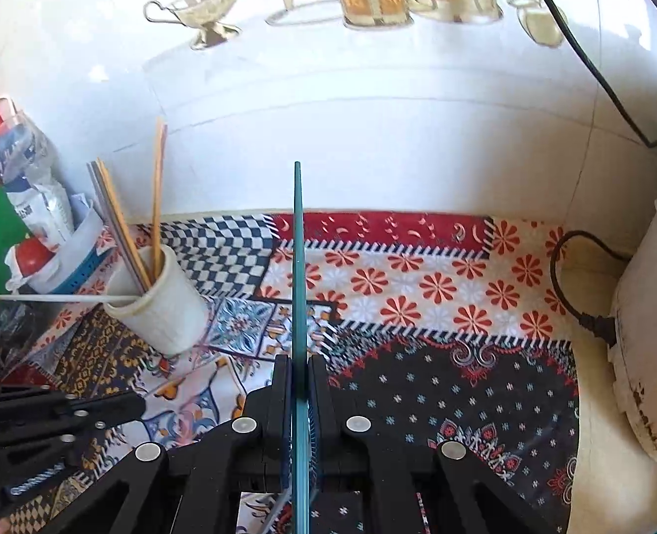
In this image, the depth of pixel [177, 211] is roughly 41.0 cm.
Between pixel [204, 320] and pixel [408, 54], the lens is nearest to pixel [408, 54].
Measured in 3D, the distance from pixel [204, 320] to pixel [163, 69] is 28.3 cm.
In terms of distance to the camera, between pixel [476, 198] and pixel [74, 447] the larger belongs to pixel [476, 198].
